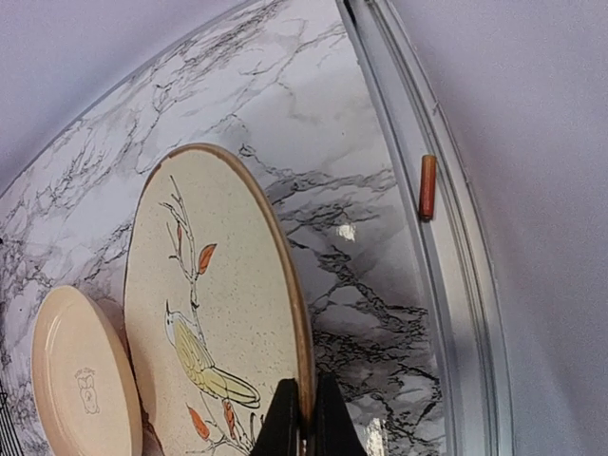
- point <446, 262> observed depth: 0.194m
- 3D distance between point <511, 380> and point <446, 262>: 0.090m
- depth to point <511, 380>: 0.158m
